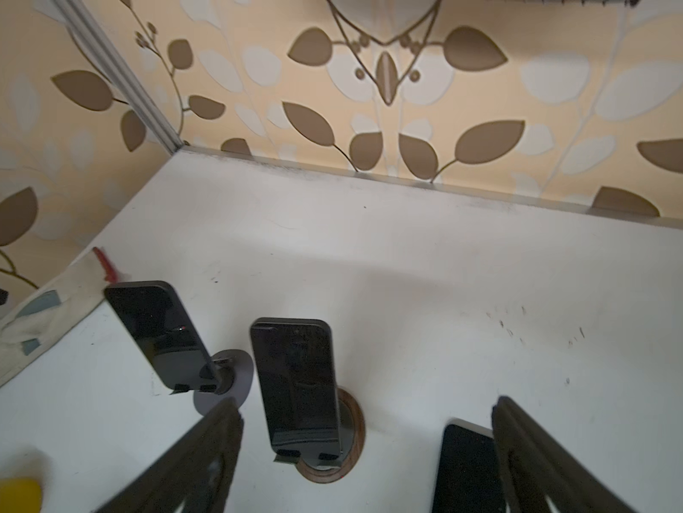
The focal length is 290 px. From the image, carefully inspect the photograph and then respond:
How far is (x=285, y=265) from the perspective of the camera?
0.498 m

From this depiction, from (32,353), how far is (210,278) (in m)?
0.277

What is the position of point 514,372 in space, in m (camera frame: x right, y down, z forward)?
(0.216, 0.135, 0.343)

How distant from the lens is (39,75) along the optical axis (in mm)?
564

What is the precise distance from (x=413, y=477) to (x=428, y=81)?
19.16 inches

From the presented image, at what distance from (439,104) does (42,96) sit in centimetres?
71.8

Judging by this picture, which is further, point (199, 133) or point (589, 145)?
point (199, 133)

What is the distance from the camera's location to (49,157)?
604 millimetres

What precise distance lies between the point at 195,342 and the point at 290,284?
177 millimetres

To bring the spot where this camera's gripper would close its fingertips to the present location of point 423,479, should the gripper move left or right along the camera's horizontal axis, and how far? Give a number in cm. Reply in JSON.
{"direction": "right", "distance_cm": 8.3}

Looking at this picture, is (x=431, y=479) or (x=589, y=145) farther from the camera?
(x=589, y=145)

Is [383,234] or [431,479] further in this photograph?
[383,234]

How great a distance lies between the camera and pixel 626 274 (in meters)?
0.373

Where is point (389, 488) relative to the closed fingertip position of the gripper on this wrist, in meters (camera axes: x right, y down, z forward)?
(0.046, 0.188, 0.220)

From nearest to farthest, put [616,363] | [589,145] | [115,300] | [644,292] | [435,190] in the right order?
[115,300]
[616,363]
[644,292]
[589,145]
[435,190]

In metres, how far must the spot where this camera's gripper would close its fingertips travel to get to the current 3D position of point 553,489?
0.052

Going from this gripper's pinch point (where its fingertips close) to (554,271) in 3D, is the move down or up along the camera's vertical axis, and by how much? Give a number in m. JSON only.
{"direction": "up", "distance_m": 0.027}

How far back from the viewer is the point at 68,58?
1.943ft

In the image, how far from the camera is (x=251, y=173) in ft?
2.128

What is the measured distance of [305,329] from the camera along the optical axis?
0.241m

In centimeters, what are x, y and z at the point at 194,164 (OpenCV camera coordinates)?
(-34.3, -20.6, 70.9)

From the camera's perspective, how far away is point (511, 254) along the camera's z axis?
424 mm

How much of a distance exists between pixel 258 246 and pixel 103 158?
17.48 inches

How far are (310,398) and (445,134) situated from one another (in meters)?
0.424

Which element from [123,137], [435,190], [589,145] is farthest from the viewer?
[123,137]

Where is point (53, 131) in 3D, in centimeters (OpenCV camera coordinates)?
(-54.8, -22.6, 59.8)

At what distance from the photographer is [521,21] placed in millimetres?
317
